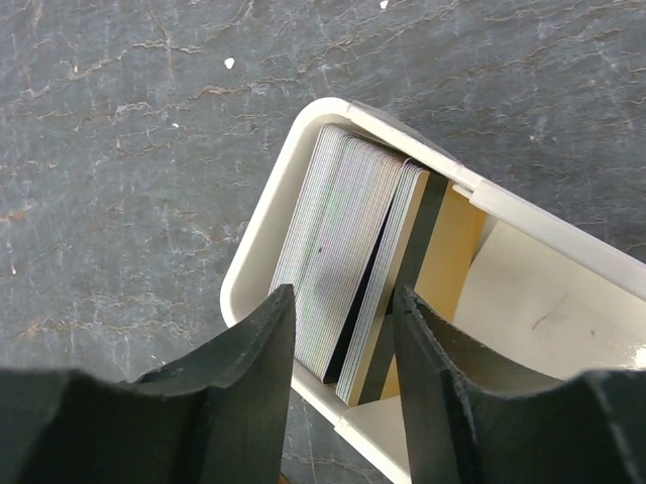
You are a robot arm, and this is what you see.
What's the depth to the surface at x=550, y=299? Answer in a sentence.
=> The range from the camera to the surface at x=550, y=299 is 16.7 centimetres.
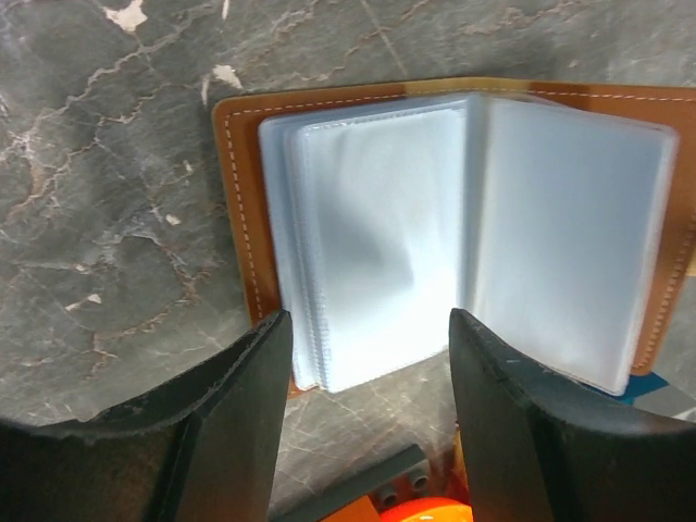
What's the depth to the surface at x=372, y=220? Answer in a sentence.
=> The range from the camera to the surface at x=372, y=220 is 14.2 centimetres.
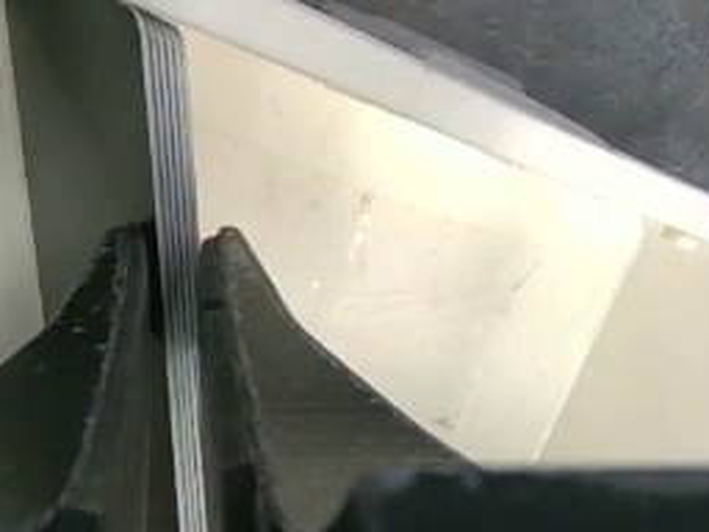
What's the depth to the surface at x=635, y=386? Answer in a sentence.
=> The range from the camera to the surface at x=635, y=386 is 28.7 centimetres.
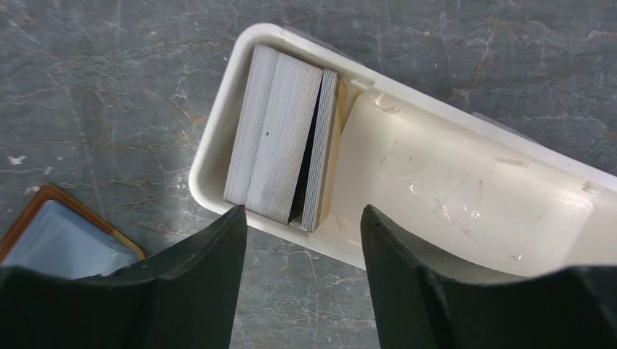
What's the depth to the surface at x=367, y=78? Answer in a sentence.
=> The range from the camera to the surface at x=367, y=78 is 15.5 centimetres.
